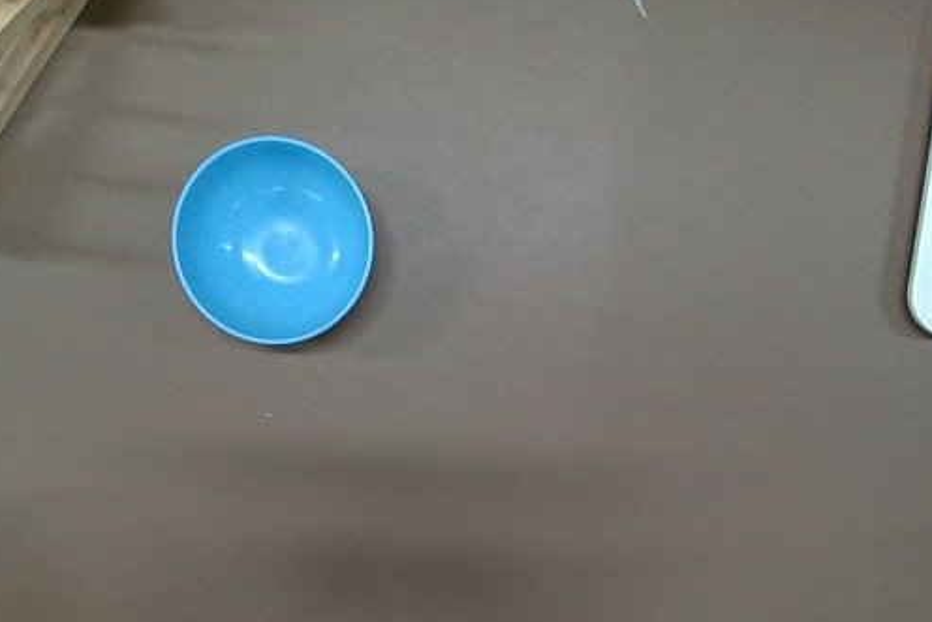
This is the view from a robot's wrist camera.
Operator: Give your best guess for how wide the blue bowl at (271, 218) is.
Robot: 13.5 centimetres.
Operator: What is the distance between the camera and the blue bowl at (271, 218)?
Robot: 51.7 centimetres.
